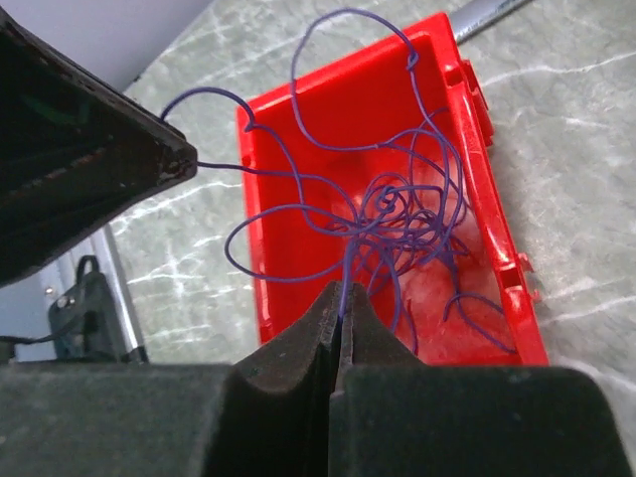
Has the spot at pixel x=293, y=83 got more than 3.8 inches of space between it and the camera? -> Yes.
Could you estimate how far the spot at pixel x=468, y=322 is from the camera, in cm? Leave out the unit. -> 23.1
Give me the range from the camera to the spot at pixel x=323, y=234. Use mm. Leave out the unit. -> 272
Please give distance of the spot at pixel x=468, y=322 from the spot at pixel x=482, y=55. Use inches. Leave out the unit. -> 6.3
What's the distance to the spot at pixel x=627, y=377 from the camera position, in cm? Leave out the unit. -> 19.3
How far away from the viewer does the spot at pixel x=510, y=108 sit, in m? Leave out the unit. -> 0.243
